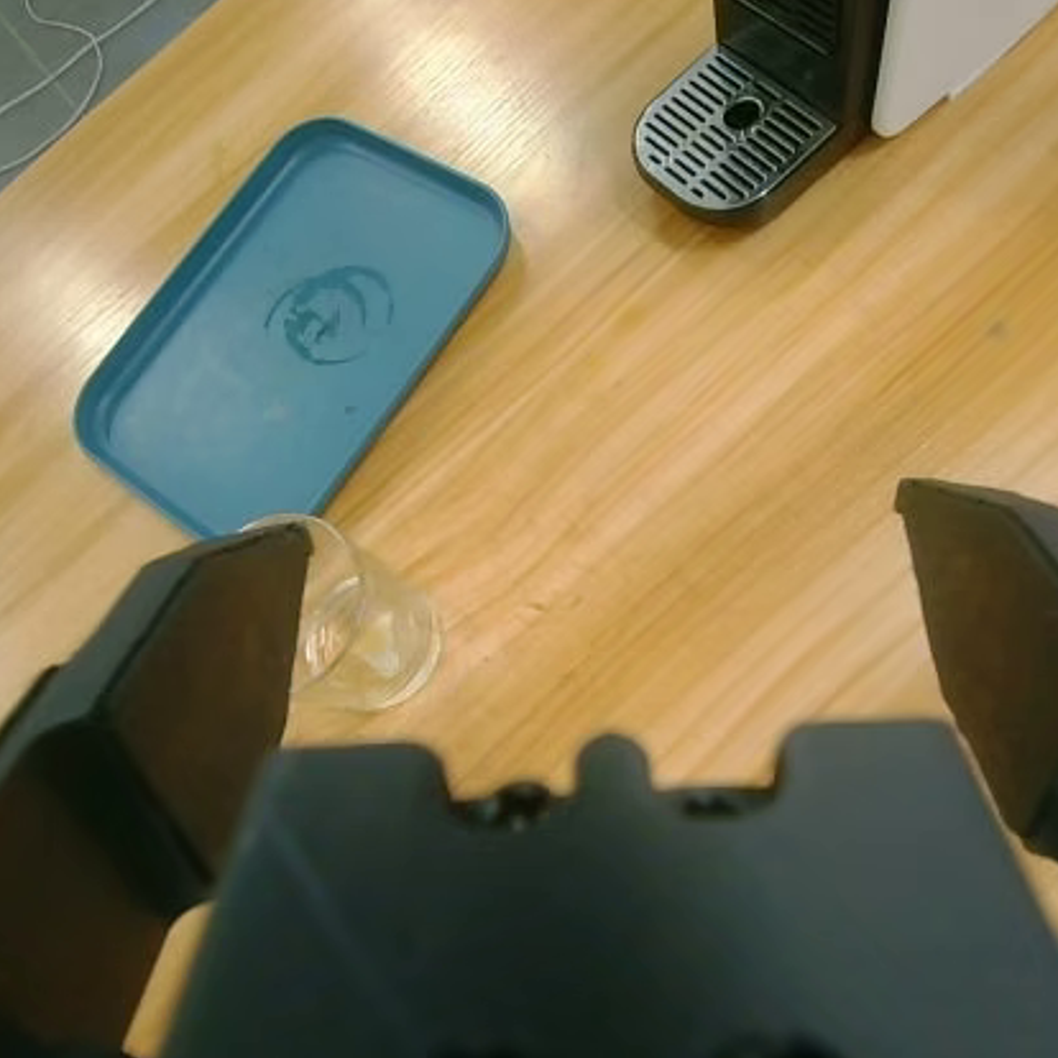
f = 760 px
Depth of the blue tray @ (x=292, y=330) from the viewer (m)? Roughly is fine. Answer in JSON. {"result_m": 0.42}
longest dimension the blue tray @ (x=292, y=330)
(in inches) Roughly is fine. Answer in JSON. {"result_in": 9}
